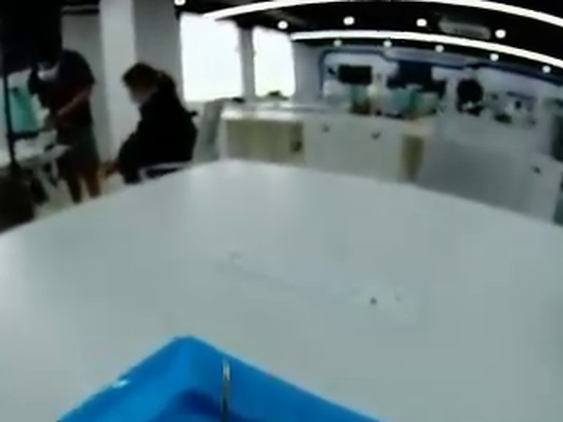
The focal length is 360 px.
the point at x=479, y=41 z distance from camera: 426 cm
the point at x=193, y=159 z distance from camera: 186 cm
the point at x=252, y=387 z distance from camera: 22 cm
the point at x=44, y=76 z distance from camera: 185 cm
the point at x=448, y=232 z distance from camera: 61 cm
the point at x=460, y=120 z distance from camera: 142 cm
